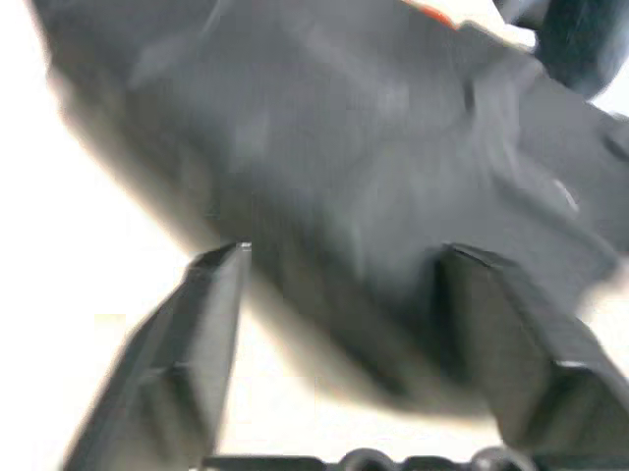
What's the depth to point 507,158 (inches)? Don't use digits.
five inches
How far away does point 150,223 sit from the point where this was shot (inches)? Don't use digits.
six inches
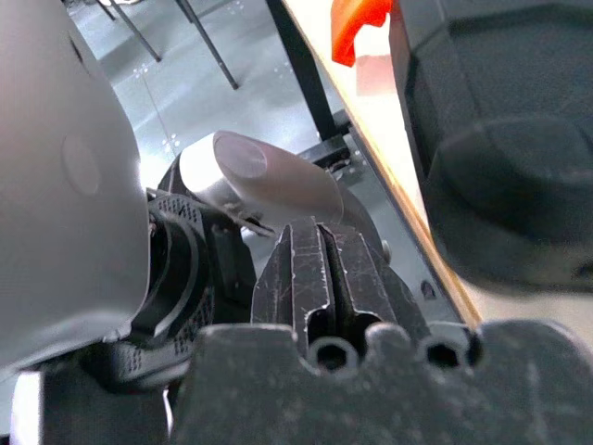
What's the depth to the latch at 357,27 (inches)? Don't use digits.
six inches
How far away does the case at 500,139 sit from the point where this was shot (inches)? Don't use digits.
four inches
